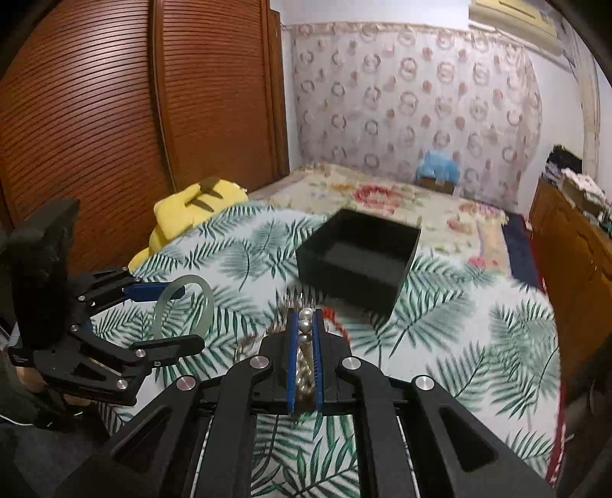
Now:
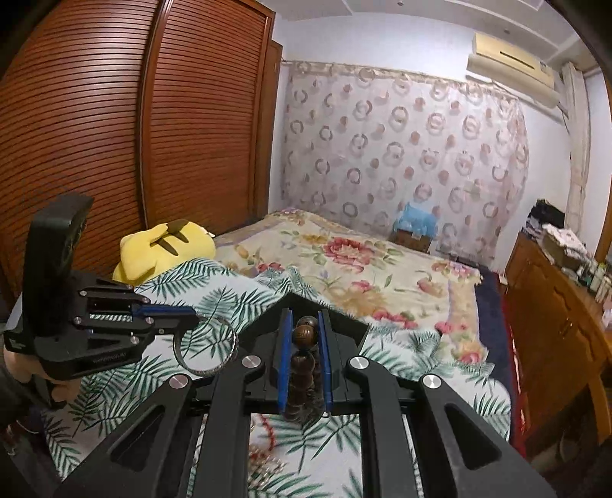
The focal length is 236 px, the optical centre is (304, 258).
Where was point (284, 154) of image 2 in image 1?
[299, 114]
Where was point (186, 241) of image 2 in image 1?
[221, 198]
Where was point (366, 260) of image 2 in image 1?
[395, 203]
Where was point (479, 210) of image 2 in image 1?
[498, 154]
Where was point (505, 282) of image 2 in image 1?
[530, 227]
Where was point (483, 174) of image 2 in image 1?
[498, 119]
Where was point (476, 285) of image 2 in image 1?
[503, 226]
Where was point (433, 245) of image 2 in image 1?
[457, 191]
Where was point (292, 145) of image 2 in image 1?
[305, 104]
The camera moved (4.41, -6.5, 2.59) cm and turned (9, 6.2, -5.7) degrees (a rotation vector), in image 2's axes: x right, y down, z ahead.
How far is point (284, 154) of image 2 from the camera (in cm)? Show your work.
In image 1: (299, 114)
Lens distortion: too large to triangulate
Depth by eye ≈ 222.6 cm
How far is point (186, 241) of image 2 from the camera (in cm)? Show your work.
In image 1: (221, 198)
Lens distortion: too large to triangulate
Depth by eye ≈ 72.8 cm
